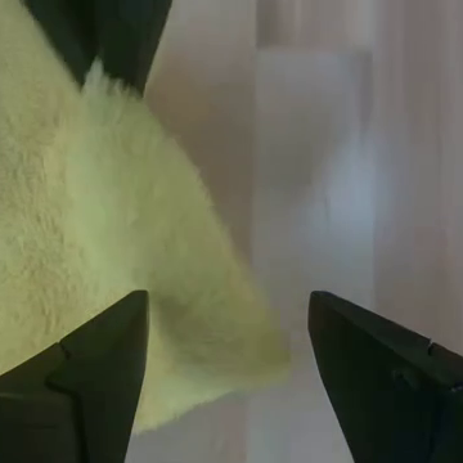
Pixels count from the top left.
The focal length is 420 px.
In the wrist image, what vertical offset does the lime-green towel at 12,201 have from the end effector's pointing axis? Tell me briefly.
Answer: A correction of 0.7 inches up.
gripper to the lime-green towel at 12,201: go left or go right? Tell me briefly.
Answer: That's left.
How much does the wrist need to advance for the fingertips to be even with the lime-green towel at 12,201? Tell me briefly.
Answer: Around 1.6 inches forward.
